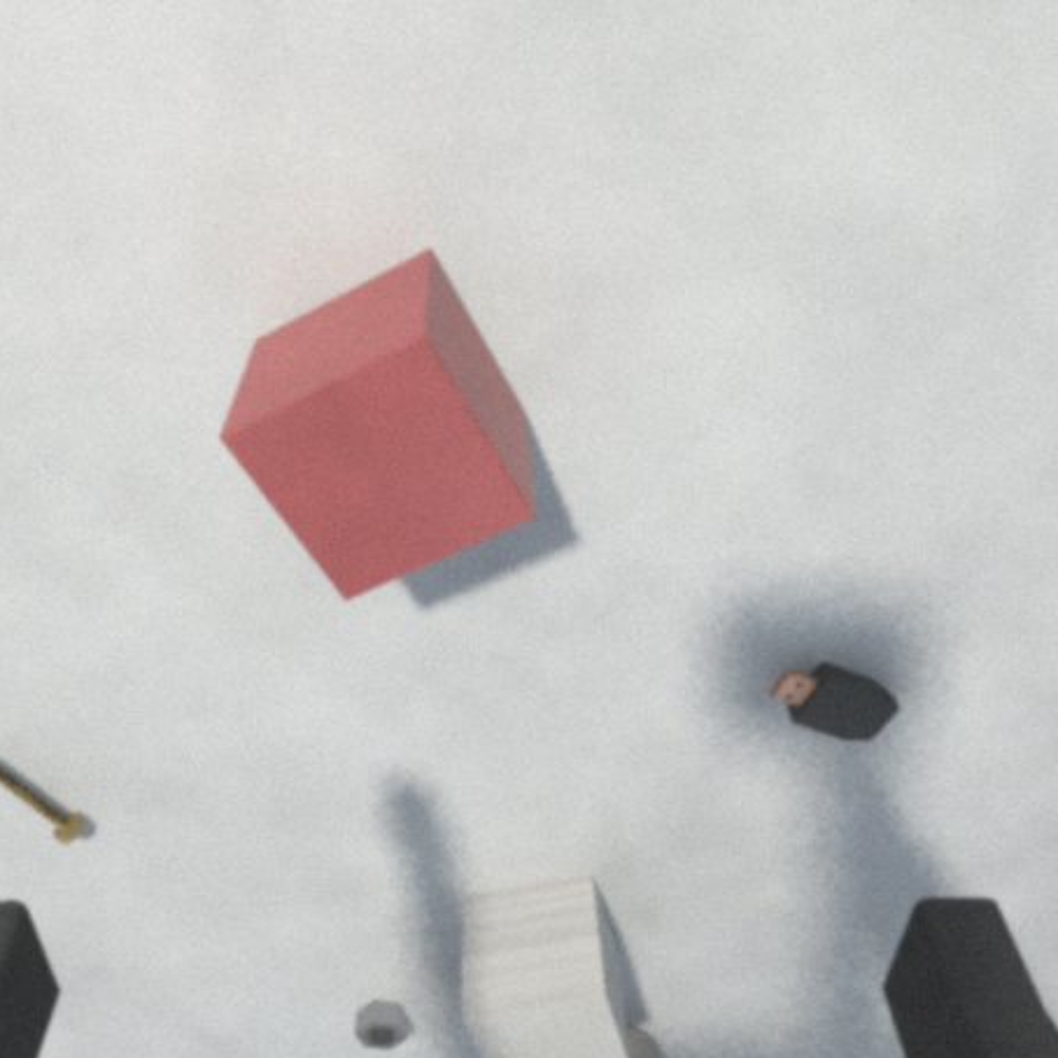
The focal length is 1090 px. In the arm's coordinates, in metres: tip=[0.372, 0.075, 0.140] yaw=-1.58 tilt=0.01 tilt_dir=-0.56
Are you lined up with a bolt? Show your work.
Bolt: at (64, 823)
Where the gripper would land: (472, 539)
Gap right in the picture ~ -0.093 m
Gap up in the picture ~ -0.101 m
Picture right, in the arm's axes = (cos(yaw), sin(yaw)) = (cos(-1.58), sin(-1.58)) = (-0.009, -1.000)
Picture up, in the arm's axes = (-sin(yaw), cos(yaw)) = (1.000, -0.009)
Move = gap right * picture right + gap up * picture up = -0.093 * (-0.009, -1.000) + (-0.101) * (1.000, -0.009) = (-0.100, 0.094) m
New position = tip + move = (0.372, 0.075) + (-0.100, 0.094) = (0.272, 0.169) m
Distance to move = sqrt((-0.100)**2 + 0.094**2) = 0.137 m
Lined up (within 0.02 m)? 0.137 >= 0.02, so no
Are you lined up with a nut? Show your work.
Nut: at (381, 1024)
Where the gripper would land: (472, 539)
Gap right in the picture ~ -0.023 m
Gap up in the picture ~ -0.179 m
Picture right, in the arm's axes = (cos(yaw), sin(yaw)) = (cos(-1.58), sin(-1.58)) = (-0.009, -1.000)
Picture up, in the arm's axes = (-sin(yaw), cos(yaw)) = (1.000, -0.009)
Move = gap right * picture right + gap up * picture up = -0.023 * (-0.009, -1.000) + (-0.179) * (1.000, -0.009) = (-0.179, 0.025) m
New position = tip + move = (0.372, 0.075) + (-0.179, 0.025) = (0.193, 0.100) m
Distance to move = sqrt((-0.179)**2 + 0.025**2) = 0.181 m
Lined up (within 0.02 m)? 0.181 >= 0.02, so no
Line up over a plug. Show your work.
Plug: at (835, 702)
Where the gripper would land: (472, 539)
Gap right in the picture ~ 0.077 m
Gap up in the picture ~ -0.061 m
Picture right, in the arm's axes = (cos(yaw), sin(yaw)) = (cos(-1.58), sin(-1.58)) = (-0.009, -1.000)
Picture up, in the arm's axes = (-sin(yaw), cos(yaw)) = (1.000, -0.009)
Move = gap right * picture right + gap up * picture up = 0.077 * (-0.009, -1.000) + (-0.061) * (1.000, -0.009) = (-0.062, -0.076) m
New position = tip + move = (0.372, 0.075) + (-0.062, -0.076) = (0.310, -0.001) m
Distance to move = sqrt((-0.062)**2 + (-0.076)**2) = 0.098 m
Lined up before moving (within 0.02 m)? 0.098 >= 0.02, so no
